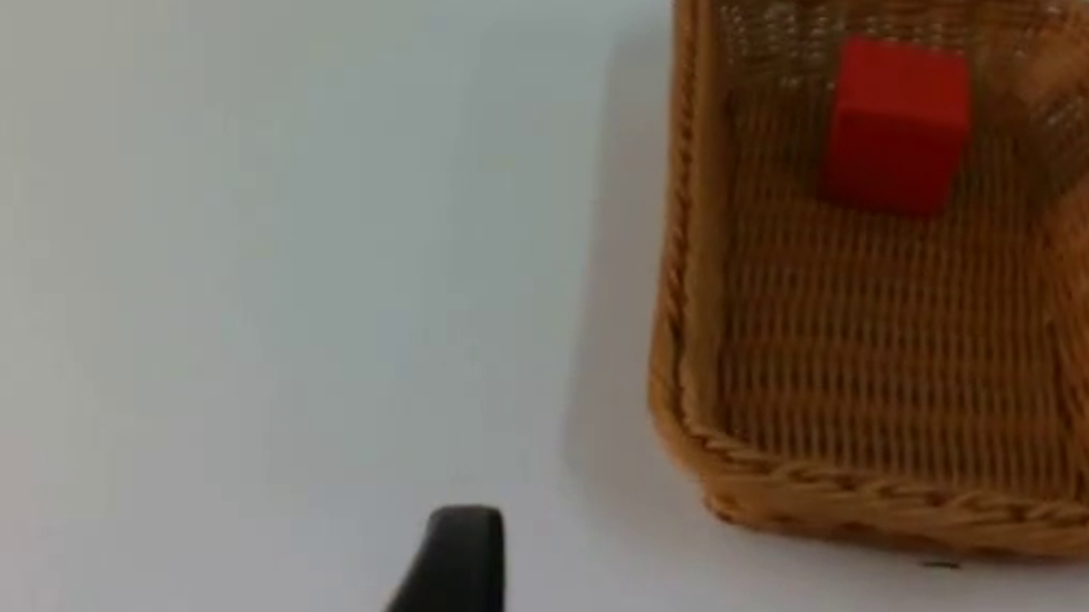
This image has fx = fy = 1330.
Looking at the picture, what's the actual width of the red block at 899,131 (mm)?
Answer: Around 51 mm across.
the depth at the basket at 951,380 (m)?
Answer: The camera is 0.498 m from the basket at 951,380.
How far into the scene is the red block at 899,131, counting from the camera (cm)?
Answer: I'd estimate 52.2 cm.
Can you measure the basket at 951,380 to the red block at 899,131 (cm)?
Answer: Around 9.8 cm.
